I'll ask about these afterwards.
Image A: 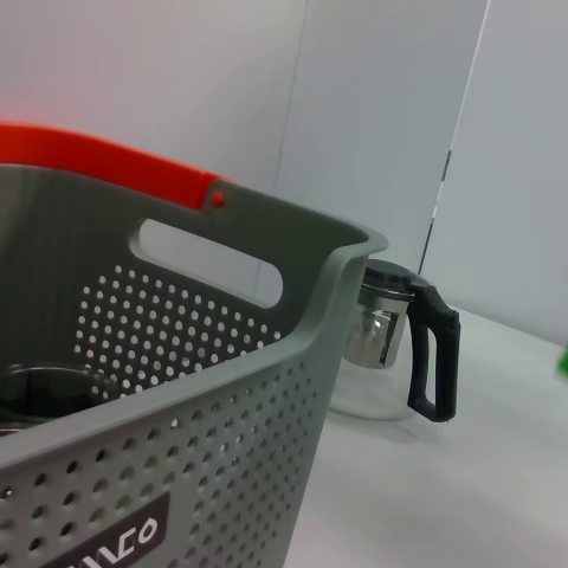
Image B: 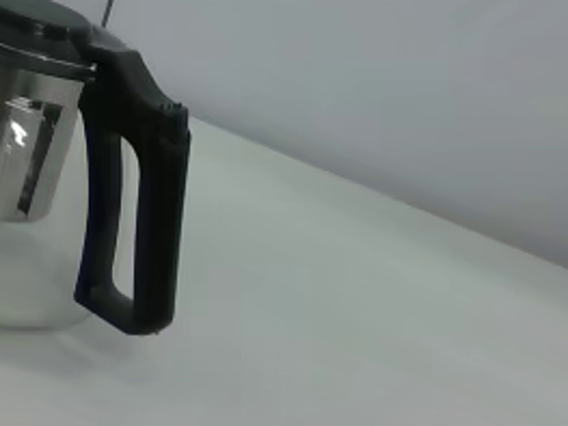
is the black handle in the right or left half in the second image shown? Left.
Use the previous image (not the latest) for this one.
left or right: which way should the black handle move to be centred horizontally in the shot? Left.
